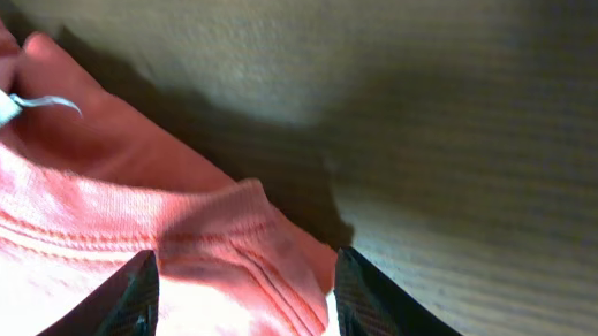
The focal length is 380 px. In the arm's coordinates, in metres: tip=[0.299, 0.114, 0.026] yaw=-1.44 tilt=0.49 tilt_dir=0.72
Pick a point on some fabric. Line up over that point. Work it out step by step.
Fabric: at (21, 211)
Spot straight below the gripper: (260, 257)
Gap right in the image ≈ -0.080 m
Gap up in the image ≈ 0.011 m
Image right, in the arm's axes = (cos(yaw), sin(yaw)) = (cos(-1.44), sin(-1.44)) = (0.130, -0.991)
Image up, in the arm's axes = (-sin(yaw), cos(yaw)) = (0.991, 0.130)
Move = gap right × image right + gap up × image up = -0.080 × (0.130, -0.991) + 0.011 × (0.991, 0.130) = (0.001, 0.081) m
Target = tip + move = (0.299, 0.114) + (0.001, 0.081) = (0.300, 0.195) m
Distance to move = √(0.001² + 0.081²) = 0.081 m
Lined up to begin with (within 0.02 m)? 0.081 ≥ 0.02, so no
